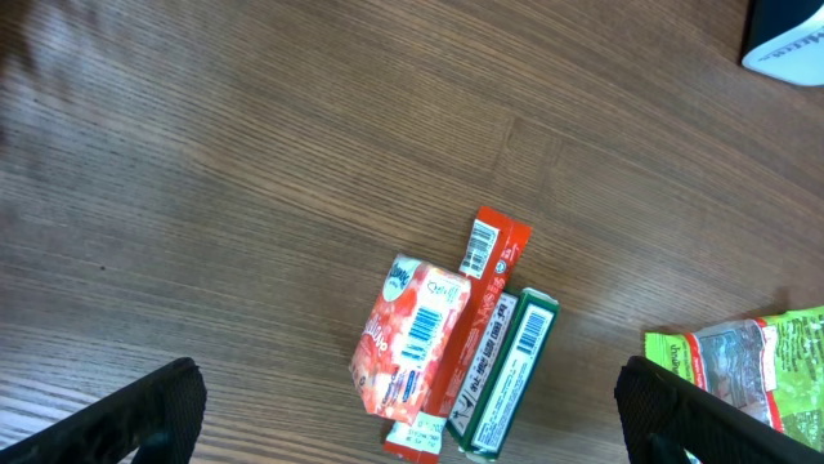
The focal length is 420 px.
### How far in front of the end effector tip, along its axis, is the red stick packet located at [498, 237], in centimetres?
The red stick packet located at [498, 237]: 15.3 cm.

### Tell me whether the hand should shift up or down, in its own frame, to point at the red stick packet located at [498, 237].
Move the gripper down.

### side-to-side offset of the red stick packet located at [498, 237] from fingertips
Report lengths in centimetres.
It comes to 5.2 cm to the right.

